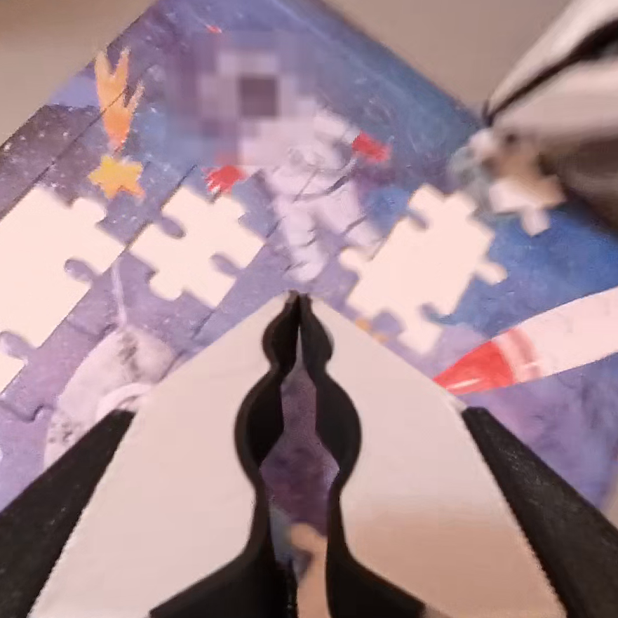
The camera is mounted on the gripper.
As for the point at <215, 376> and the point at <80, 336>, the farther away is the point at <80, 336>.
From where the picture was taken, the point at <424, 567> is about 6.7cm away.
From the camera's viewpoint, the closer of the point at <421, 333> and the point at <81, 495> is the point at <81, 495>.
The range from the camera to the point at <226, 281> is 17.2cm.
From where the picture was taken, the point at <312, 365> is about 12.4cm away.
The segment joining the point at <215, 376> and the point at <80, 336> has a length of 7.0cm.
